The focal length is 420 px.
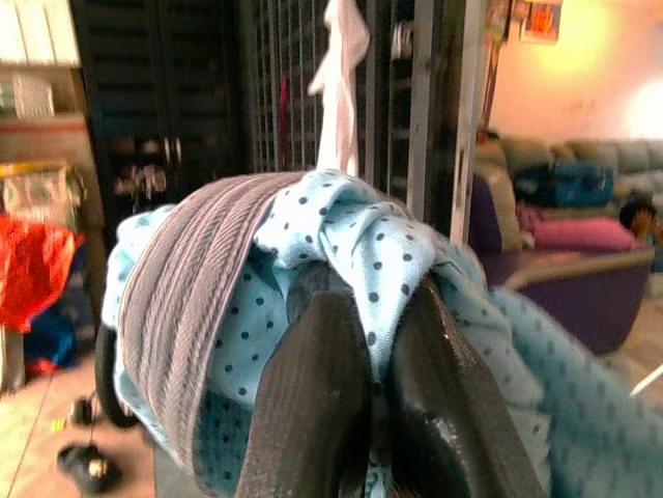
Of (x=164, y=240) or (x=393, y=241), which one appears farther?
(x=164, y=240)

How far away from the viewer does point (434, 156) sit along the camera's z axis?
0.895m

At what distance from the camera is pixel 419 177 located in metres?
0.901

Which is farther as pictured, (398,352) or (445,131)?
(445,131)

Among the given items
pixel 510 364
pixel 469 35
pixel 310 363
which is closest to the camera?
pixel 310 363

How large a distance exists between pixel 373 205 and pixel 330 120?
0.848 m

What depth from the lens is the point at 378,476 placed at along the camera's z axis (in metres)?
0.071

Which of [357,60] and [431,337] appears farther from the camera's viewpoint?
[357,60]

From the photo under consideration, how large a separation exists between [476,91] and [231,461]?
3.037 feet

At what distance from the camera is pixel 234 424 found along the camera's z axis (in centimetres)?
10.5

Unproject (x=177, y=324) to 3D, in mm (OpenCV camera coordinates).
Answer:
(-36, 19, 98)

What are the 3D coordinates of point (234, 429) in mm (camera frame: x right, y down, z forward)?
(-24, 46, 105)

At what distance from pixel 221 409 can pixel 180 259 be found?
0.038m

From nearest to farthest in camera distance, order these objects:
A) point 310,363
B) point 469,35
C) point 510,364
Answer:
point 310,363, point 510,364, point 469,35

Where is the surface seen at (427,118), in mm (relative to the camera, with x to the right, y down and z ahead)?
(197, -259, 867)

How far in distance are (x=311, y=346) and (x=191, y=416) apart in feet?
0.168

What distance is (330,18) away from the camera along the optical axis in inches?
32.43

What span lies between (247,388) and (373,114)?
85.9 centimetres

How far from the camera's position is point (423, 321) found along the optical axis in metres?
0.066

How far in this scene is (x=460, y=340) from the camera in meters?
0.066

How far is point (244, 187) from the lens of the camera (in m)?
0.112

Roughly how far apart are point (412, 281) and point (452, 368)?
1.5 centimetres

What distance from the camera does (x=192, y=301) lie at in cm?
9.8
